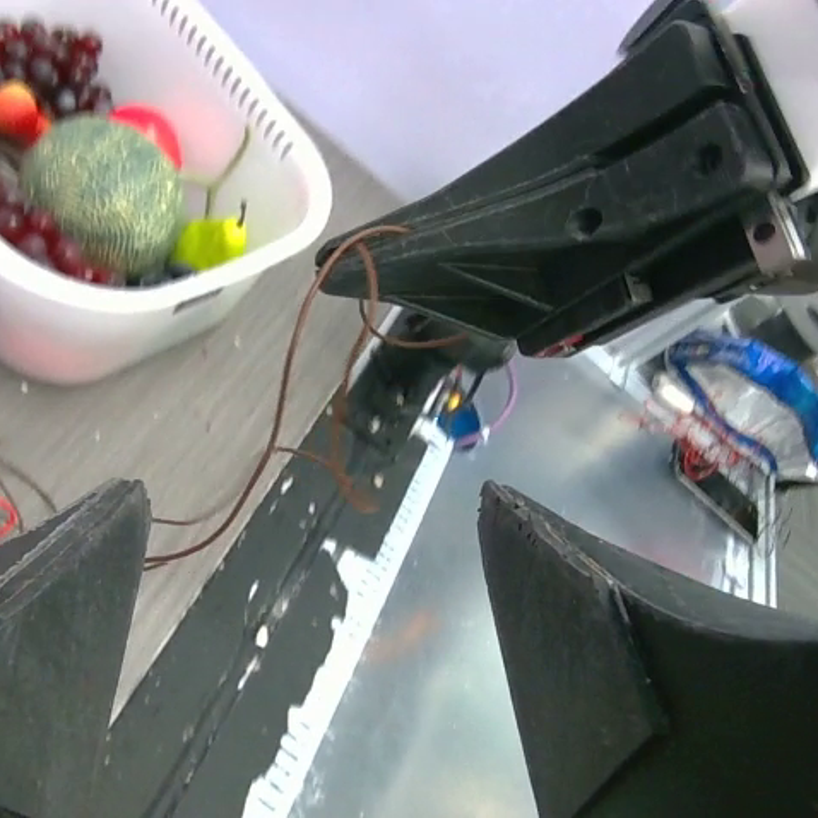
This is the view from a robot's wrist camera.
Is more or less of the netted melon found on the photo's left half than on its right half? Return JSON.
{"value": "more"}
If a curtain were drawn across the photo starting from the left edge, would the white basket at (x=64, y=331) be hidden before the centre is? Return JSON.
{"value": "yes"}
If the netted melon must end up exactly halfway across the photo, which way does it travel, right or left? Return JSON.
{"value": "right"}
